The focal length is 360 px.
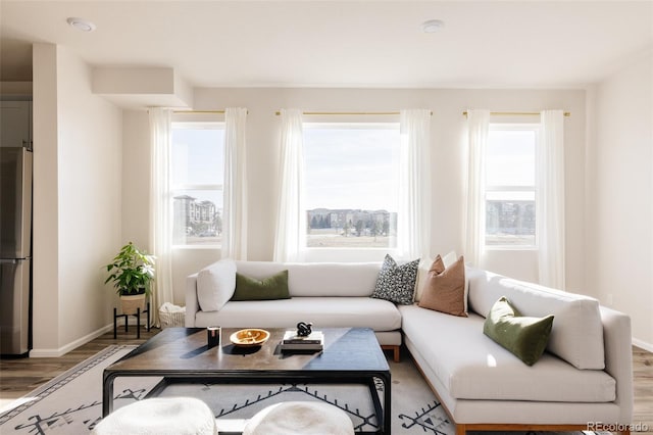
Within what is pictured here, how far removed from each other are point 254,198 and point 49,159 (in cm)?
196

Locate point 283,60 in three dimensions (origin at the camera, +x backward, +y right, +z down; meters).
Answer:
(-3.58, -0.43, -1.57)

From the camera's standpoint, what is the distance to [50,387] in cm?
258

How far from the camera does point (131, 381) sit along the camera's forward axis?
268cm

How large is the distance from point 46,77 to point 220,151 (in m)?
1.76

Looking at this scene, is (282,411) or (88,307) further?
(88,307)

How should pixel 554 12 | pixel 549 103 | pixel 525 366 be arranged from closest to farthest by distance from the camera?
1. pixel 525 366
2. pixel 554 12
3. pixel 549 103

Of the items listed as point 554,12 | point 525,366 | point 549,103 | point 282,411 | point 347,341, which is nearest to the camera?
point 282,411

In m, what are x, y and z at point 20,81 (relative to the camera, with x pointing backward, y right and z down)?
(-3.99, -3.41, -1.52)

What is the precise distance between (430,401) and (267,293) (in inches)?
66.4

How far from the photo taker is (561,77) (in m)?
3.95

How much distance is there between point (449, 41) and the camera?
3.16 metres

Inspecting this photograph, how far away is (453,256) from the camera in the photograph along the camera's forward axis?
348 cm

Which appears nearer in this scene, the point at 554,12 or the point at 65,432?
the point at 65,432

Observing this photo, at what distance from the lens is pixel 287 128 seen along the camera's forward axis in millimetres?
4160

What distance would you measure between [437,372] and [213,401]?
144 cm

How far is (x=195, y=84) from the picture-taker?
4.17m

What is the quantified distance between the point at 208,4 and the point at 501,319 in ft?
9.78

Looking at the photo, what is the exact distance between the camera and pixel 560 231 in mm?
4082

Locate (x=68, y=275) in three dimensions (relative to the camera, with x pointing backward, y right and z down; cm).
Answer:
(-338, -244, 55)

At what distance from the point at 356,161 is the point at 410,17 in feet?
5.98

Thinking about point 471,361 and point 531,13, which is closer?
point 471,361

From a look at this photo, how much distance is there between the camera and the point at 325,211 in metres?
4.36
